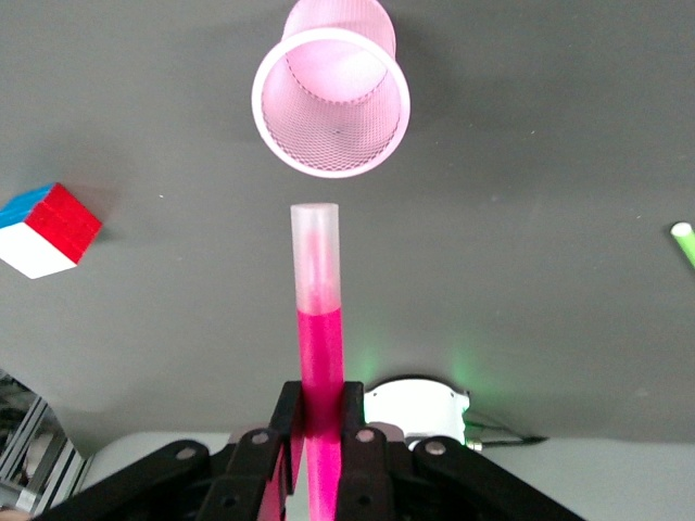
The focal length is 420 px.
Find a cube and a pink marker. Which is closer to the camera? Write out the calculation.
Cube: at (49, 230), depth ~ 38.4 cm
Pink marker: at (315, 221), depth ~ 13.4 cm
Depths: 13.4 < 38.4
Closer to the camera: pink marker
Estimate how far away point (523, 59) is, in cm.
30.8
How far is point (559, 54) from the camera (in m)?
0.305
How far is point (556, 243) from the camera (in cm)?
44.1
